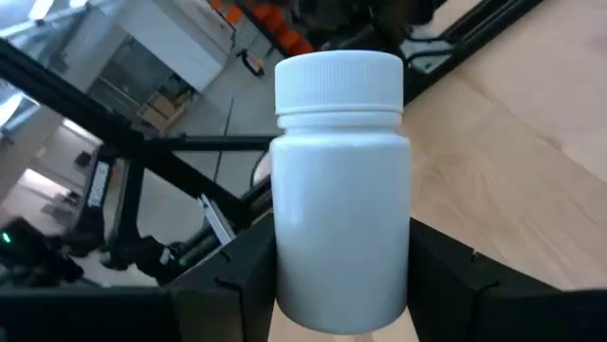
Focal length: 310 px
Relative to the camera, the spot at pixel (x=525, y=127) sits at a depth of 12.5 inches.
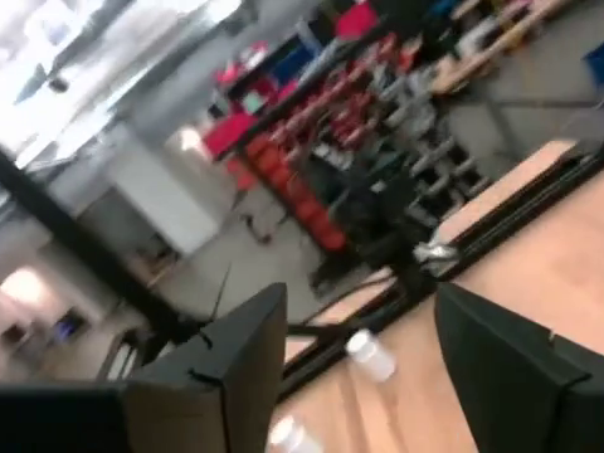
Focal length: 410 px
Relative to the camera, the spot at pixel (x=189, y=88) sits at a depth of 179.2 inches.
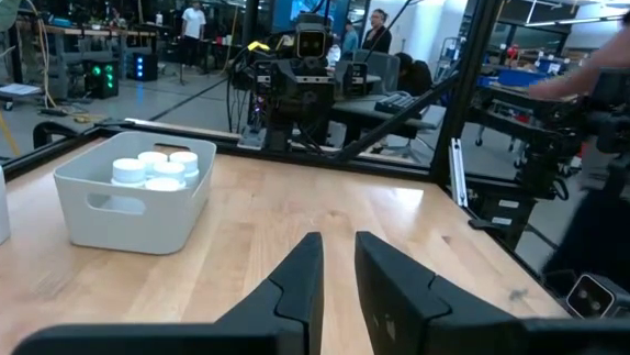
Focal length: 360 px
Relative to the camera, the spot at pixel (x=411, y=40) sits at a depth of 134.2 inches.
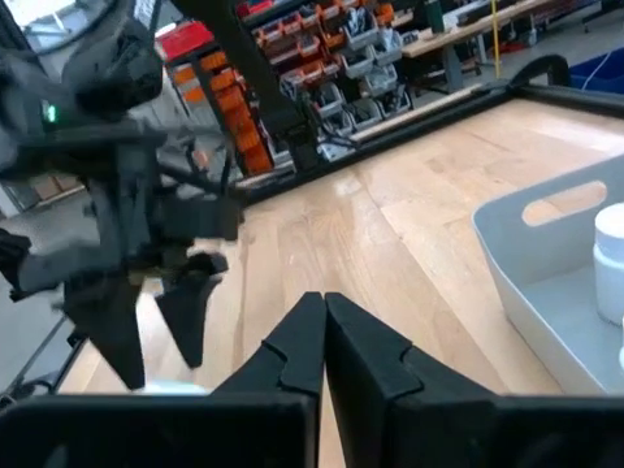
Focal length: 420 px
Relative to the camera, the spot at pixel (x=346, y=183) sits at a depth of 27.1 inches.
